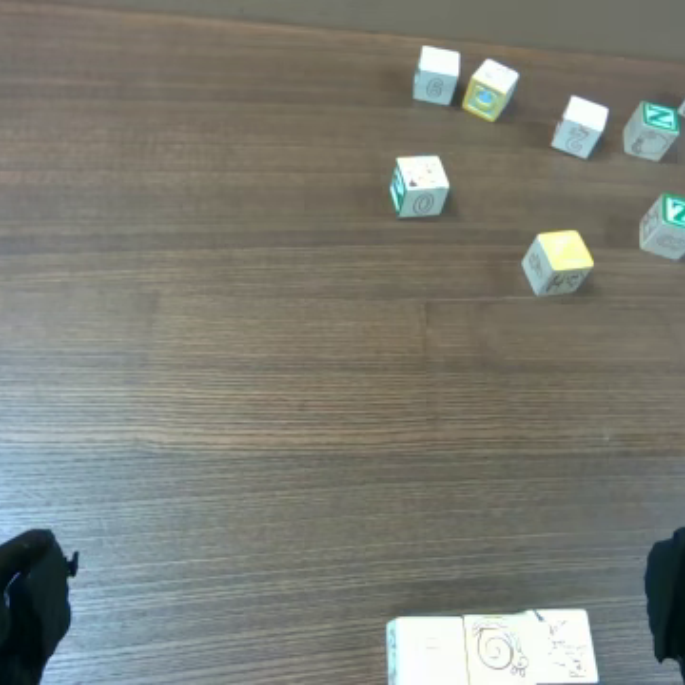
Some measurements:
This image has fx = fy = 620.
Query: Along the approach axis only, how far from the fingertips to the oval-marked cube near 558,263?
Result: Around 30.2cm.
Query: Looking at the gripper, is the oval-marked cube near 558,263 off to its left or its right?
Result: Right.
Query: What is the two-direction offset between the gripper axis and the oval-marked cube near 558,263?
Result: 12.0cm right / 5.3cm down.
